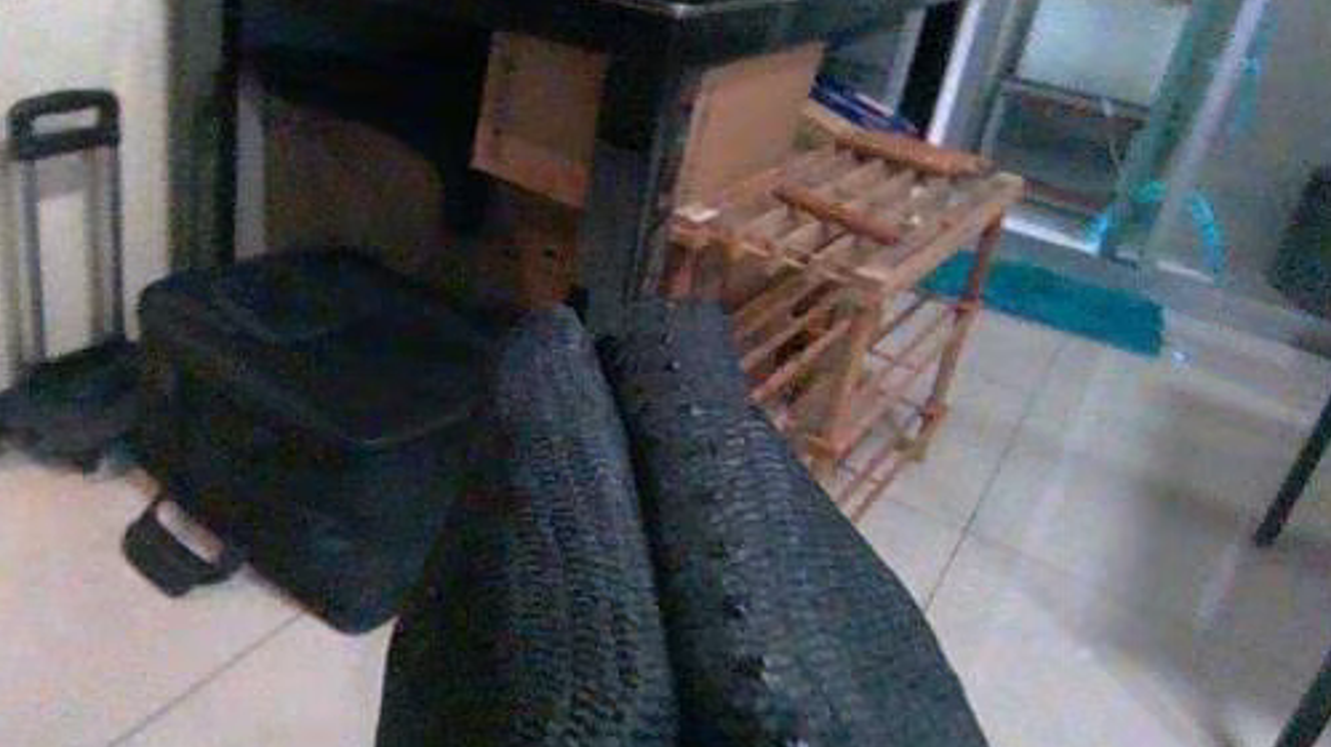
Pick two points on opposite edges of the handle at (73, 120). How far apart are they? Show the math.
Physical size ≈ 13.5 cm
Opposite edges: (8, 133), (118, 112)
Apparent size = √((118 - 8)² + (133 - 112)²) = 112 px
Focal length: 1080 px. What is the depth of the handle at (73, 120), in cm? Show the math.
Depth = focal length · physical size / apparent size = 1080 · 13.5 / 112 = 130.2 cm
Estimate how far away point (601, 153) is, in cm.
108.5
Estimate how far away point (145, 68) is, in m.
1.362
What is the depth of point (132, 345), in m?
1.396
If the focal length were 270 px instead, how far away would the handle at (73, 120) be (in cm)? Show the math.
Depth = focal length · physical size / apparent size = 270 · 13.5 / 112 = 32.5 cm
